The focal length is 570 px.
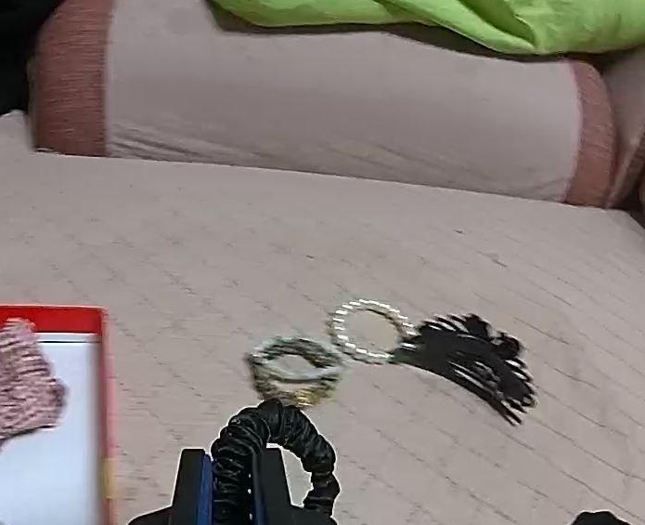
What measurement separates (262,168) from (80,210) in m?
0.244

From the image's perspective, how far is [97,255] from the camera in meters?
0.445

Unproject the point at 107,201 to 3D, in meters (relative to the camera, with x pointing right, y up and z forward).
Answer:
(-0.205, 0.062, 0.521)

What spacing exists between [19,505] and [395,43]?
63.1 cm

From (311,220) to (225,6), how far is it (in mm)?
272

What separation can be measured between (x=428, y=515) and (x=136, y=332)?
0.231m

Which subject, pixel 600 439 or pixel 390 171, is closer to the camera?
pixel 600 439

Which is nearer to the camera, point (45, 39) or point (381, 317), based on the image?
point (381, 317)

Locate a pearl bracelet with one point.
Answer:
(367,330)

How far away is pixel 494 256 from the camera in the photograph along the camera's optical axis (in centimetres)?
58.4

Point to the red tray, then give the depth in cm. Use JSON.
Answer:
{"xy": [103, 404], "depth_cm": 30.5}

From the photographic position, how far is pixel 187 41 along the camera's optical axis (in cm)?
60.7

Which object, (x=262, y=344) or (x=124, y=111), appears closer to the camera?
(x=262, y=344)

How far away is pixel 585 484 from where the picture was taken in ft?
1.165

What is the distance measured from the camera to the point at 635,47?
0.787 m

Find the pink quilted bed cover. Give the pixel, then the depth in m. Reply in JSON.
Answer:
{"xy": [330, 246], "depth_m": 0.530}

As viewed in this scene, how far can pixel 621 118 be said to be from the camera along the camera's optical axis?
792 mm

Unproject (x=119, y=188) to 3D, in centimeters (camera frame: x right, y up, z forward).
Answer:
(-20.3, 7.8, 54.9)

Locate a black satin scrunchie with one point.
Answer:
(284,441)

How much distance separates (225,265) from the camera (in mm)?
472

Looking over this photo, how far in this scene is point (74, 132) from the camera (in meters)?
0.612
